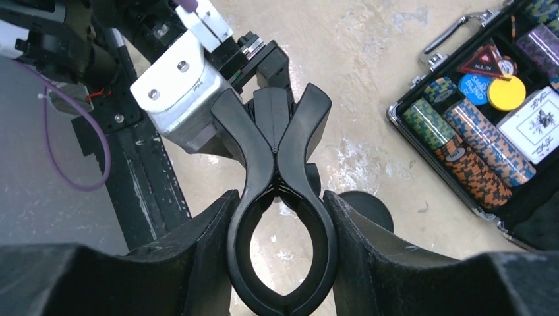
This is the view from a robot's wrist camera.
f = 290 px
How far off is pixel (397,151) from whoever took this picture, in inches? The distance between the lens and pixel (397,151) is 17.1 inches.
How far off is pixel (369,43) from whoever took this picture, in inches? The distance between the lens and pixel (369,43) is 17.5 inches.
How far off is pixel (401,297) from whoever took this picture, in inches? The distance between the lens and pixel (401,297) is 2.2 inches.
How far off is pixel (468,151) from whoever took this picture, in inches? The distance between the lens and pixel (468,151) is 15.2 inches.
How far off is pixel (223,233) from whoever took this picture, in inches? The distance between the lens and pixel (223,233) is 4.0 inches.
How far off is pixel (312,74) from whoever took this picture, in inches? The distance between the lens and pixel (312,74) is 17.7 inches.
